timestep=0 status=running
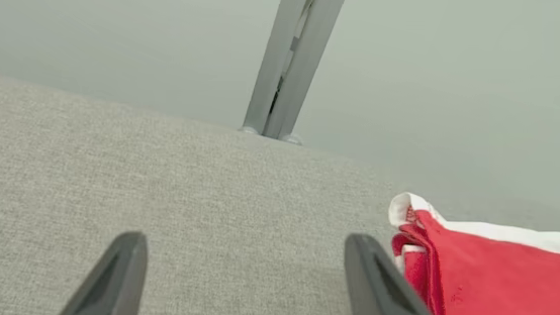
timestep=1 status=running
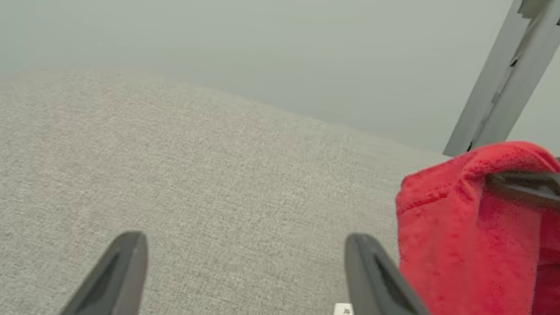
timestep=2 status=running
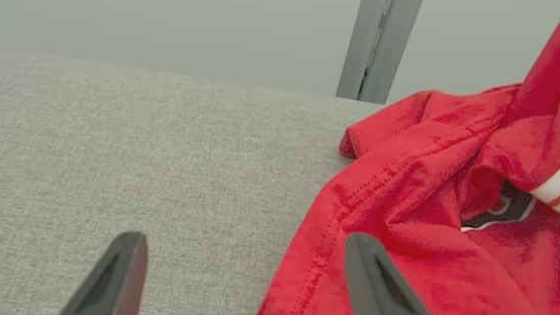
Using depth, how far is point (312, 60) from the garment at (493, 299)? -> 54.3 centimeters.
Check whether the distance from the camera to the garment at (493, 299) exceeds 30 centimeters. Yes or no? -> No.
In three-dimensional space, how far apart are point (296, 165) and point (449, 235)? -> 10.5 centimeters.
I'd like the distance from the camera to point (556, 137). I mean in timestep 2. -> 24.0 centimeters.
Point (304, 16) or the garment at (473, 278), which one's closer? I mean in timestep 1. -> The garment at (473, 278).
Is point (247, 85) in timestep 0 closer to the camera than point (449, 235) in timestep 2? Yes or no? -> No.
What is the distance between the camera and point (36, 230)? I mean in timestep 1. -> 25.8 centimeters.
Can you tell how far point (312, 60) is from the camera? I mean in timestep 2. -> 71.1 centimeters.
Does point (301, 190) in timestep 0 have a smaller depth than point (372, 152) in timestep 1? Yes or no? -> Yes.
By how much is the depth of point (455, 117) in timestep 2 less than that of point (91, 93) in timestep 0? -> 40.3 centimeters.
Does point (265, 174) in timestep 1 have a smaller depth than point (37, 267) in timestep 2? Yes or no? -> No.
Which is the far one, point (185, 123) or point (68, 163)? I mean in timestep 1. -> Point (185, 123).
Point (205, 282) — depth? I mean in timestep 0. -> 24.0 centimeters.
